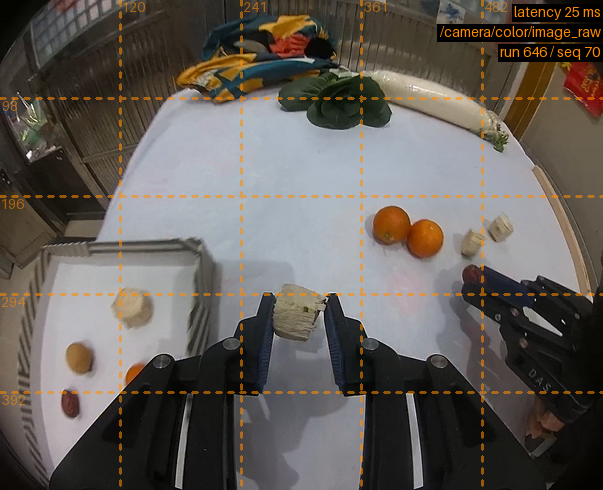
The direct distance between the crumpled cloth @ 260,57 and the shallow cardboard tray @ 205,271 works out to 37.7 cm.
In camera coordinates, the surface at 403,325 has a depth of 15.8 cm.
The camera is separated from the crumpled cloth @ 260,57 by 30.1 cm.
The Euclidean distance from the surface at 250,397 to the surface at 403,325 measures 12.3 cm.
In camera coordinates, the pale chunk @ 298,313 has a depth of 10.5 cm.
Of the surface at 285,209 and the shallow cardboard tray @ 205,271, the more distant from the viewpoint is the surface at 285,209.
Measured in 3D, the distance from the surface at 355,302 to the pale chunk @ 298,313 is 7.7 cm.
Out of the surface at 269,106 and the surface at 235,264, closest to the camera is the surface at 235,264.
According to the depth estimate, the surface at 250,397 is 13.0 cm from the camera.
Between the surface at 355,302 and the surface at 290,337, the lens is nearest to the surface at 290,337.
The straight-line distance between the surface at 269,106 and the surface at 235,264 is 27.0 cm.
